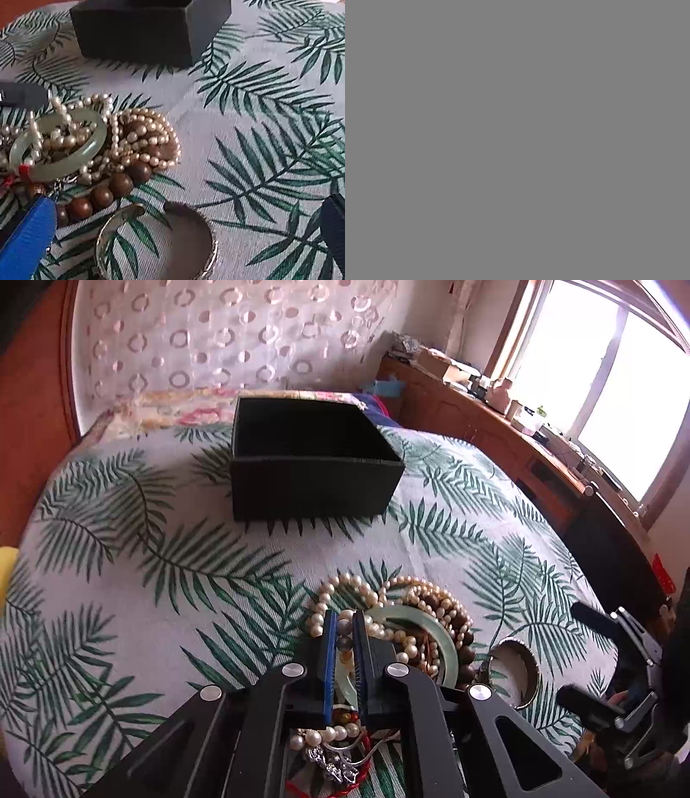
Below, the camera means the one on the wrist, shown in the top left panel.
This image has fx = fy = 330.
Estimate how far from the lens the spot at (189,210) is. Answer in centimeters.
16.6 cm.
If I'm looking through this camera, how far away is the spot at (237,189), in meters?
0.181 m.
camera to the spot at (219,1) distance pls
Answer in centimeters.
31.1 cm.
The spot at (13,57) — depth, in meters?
0.375 m.
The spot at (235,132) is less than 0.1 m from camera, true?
Nope.
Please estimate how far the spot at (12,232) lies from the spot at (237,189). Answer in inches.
5.0 in.
